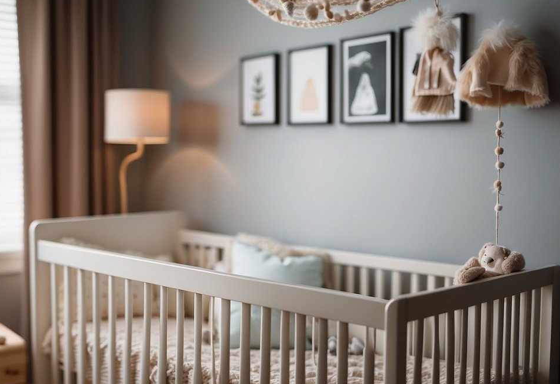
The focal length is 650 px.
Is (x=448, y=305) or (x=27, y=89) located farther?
(x=27, y=89)

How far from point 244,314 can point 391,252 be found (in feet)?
2.83

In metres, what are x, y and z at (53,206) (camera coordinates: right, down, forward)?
(-1.08, 0.07, 3.06)

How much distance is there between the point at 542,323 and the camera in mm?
1986

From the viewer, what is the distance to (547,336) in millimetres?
1958

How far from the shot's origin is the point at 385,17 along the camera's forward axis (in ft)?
7.97

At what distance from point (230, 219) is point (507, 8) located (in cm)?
154

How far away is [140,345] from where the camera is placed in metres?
2.24

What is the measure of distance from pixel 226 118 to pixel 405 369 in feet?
6.06

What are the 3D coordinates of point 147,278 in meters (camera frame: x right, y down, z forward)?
(-0.42, 0.28, 2.05)

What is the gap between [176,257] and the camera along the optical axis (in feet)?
10.1

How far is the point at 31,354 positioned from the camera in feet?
9.76

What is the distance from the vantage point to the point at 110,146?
3250 mm

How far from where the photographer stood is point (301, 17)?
2.67 meters

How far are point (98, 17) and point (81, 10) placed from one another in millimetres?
108

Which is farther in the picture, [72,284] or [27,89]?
[27,89]

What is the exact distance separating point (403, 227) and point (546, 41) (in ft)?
2.59

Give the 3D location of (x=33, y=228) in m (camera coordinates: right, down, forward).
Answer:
(-0.98, 0.14, 2.55)

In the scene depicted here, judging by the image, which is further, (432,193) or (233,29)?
(233,29)

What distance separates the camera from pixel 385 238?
2468 mm

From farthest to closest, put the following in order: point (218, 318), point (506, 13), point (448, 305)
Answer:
point (218, 318) > point (506, 13) > point (448, 305)

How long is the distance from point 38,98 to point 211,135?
2.66 feet

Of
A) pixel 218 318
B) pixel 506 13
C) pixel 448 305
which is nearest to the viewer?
pixel 448 305
